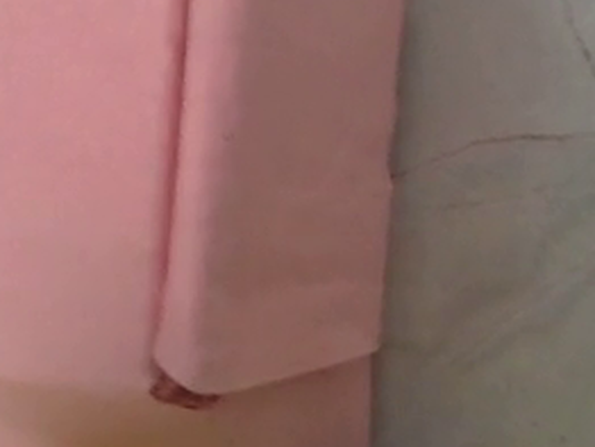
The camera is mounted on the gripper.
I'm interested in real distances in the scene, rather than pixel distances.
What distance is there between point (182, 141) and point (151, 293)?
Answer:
1.3 centimeters
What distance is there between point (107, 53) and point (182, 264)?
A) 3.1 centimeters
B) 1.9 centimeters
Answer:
B
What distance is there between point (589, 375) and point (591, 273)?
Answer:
1.0 centimeters
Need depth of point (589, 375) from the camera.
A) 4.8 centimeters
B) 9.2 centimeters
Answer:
B
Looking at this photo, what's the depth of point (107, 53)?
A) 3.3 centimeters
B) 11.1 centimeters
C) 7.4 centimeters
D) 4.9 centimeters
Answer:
C
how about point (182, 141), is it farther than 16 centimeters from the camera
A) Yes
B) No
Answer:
B
